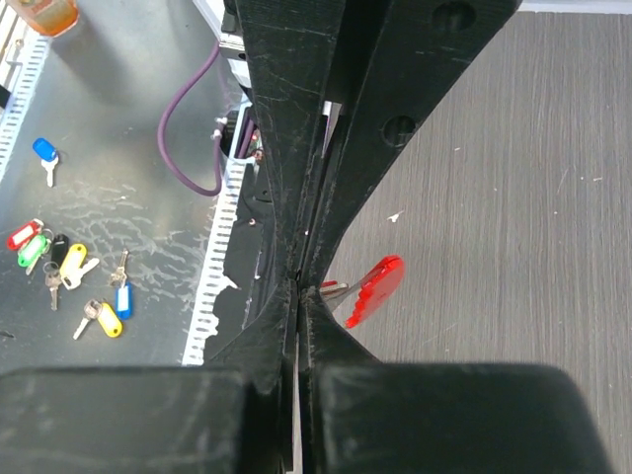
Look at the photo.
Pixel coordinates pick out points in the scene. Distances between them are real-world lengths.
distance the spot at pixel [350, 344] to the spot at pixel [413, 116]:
6 centimetres.
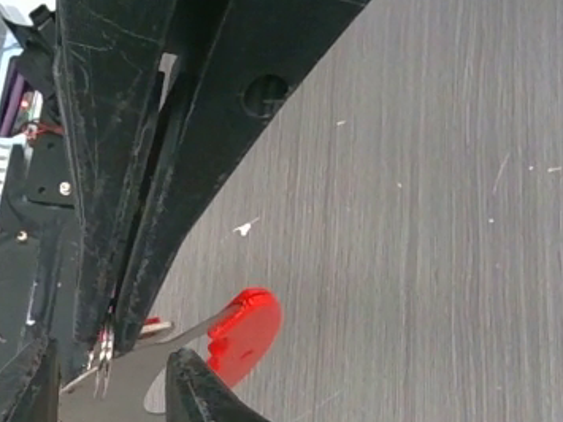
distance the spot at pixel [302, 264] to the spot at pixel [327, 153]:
10 centimetres.
